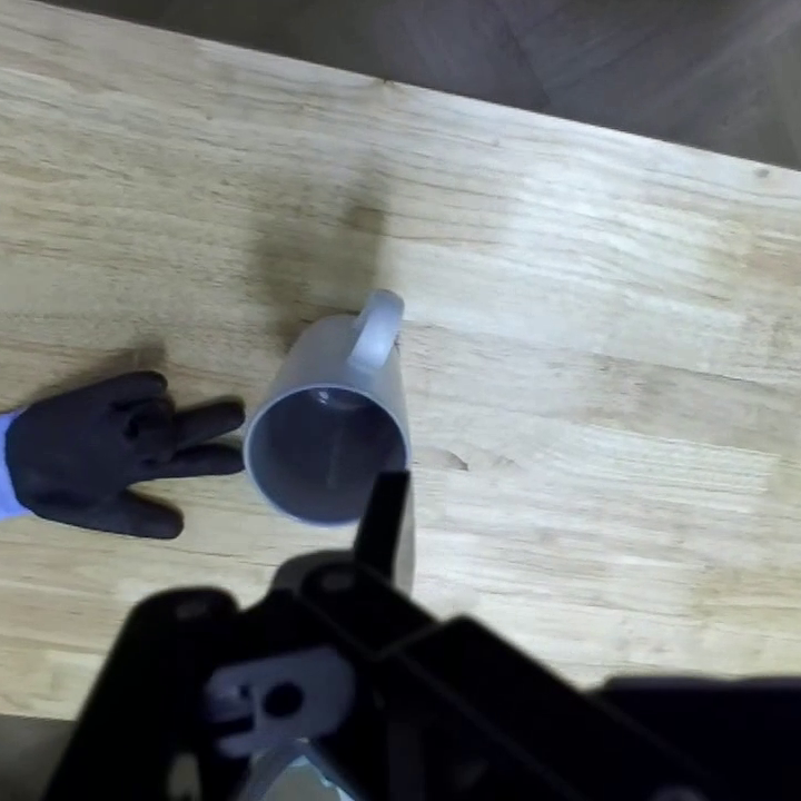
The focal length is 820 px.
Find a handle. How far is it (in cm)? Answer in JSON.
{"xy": [377, 320], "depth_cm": 41.4}
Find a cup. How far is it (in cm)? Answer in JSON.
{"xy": [328, 432], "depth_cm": 50.8}
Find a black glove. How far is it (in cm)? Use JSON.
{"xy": [101, 437], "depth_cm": 52.0}
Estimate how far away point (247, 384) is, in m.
0.53
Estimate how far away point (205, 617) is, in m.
0.10
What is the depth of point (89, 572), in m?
0.58
